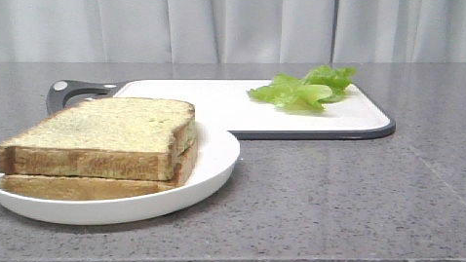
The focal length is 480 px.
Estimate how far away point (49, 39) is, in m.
0.844
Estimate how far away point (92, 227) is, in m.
0.287
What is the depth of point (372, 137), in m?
0.441
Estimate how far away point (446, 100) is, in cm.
90.4
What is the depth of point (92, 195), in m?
0.303
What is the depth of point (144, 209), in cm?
28.5
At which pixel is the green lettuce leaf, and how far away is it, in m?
(309, 93), 0.484 m
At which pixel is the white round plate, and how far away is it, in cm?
(217, 153), 39.8 cm
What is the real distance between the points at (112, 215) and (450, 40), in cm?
78.9
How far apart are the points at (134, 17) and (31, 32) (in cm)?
18.8
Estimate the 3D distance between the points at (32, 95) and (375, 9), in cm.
63.9
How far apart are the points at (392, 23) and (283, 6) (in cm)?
19.4
